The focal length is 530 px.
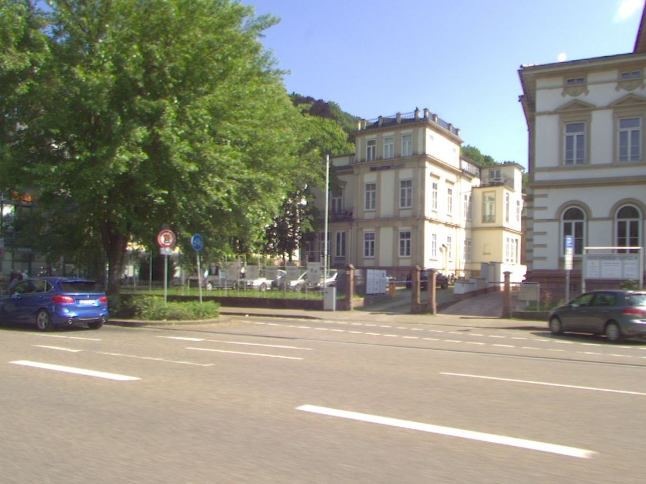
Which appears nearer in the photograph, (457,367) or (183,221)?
(457,367)

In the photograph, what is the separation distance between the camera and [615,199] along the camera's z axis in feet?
82.2

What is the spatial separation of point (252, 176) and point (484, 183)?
1607 inches

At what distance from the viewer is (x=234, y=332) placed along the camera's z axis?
51.0ft

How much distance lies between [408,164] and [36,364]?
3915 centimetres

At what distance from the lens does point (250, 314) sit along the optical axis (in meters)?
24.2

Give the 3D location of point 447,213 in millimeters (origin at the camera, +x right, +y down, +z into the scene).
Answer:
(11485, -2539, 47823)

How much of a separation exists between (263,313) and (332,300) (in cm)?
330

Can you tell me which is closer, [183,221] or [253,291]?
[183,221]

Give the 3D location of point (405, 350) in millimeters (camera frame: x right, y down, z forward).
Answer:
(1890, 2365, 11732)

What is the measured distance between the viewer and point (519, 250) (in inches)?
2160

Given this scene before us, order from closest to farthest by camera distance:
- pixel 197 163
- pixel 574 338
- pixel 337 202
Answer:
pixel 574 338
pixel 197 163
pixel 337 202

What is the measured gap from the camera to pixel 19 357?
9.58 meters

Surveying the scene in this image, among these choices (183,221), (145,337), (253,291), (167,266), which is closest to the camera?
(145,337)

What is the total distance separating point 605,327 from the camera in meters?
14.5

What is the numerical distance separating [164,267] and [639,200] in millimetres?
26816

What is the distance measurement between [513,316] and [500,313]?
1.60m

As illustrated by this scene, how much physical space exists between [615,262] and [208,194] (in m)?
16.4

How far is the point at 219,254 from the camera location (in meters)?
23.8

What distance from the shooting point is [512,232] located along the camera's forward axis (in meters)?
52.9

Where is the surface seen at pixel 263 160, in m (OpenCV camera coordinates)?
(-2.49, -3.26, 22.43)

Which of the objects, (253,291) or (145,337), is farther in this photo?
(253,291)

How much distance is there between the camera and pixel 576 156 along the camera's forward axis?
26204 mm
